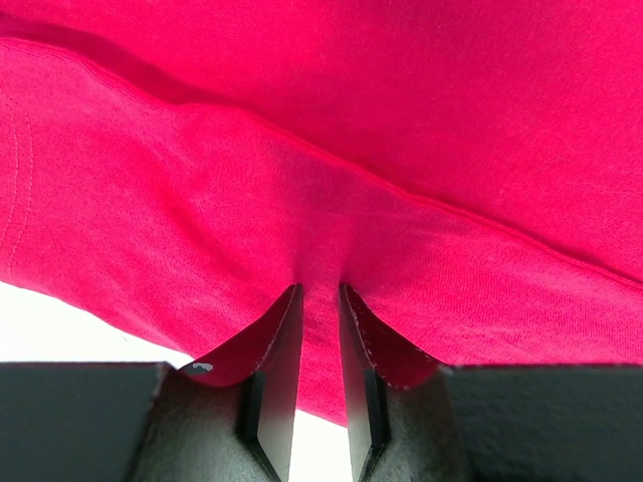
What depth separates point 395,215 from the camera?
0.134m

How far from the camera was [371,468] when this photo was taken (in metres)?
0.069

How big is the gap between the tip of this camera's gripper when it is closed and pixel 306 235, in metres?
0.022

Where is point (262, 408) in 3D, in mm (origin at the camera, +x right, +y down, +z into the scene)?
(-9, 24, 59)

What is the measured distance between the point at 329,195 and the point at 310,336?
0.066 metres

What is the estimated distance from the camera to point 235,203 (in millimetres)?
145

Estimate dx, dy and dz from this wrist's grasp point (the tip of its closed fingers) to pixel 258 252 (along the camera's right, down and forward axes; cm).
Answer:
(-2.3, -1.5, 0.4)

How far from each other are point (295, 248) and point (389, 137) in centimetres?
5.3

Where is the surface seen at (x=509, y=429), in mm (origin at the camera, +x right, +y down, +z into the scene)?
(14, 14, 30)

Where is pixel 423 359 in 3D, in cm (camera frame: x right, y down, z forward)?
(2.0, 2.2, 7.8)

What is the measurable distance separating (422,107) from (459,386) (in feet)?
0.310

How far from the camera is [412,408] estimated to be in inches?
1.62

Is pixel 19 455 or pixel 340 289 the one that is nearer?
pixel 19 455

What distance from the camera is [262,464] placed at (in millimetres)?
71

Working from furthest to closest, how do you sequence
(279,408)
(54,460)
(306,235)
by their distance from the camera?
(306,235) > (279,408) > (54,460)

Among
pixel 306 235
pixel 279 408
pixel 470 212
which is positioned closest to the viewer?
pixel 279 408

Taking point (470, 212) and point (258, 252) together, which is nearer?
point (470, 212)

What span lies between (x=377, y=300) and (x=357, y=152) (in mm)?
57

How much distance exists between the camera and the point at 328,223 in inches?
5.57

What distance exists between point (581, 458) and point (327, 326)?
13.8 cm

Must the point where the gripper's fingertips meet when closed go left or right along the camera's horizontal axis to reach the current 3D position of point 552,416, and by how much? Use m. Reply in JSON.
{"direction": "right", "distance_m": 0.020}

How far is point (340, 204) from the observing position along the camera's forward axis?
0.137m

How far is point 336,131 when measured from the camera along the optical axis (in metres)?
0.128

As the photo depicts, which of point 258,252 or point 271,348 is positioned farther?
point 258,252

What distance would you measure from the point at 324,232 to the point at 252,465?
0.294 feet

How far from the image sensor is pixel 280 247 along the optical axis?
15.0cm
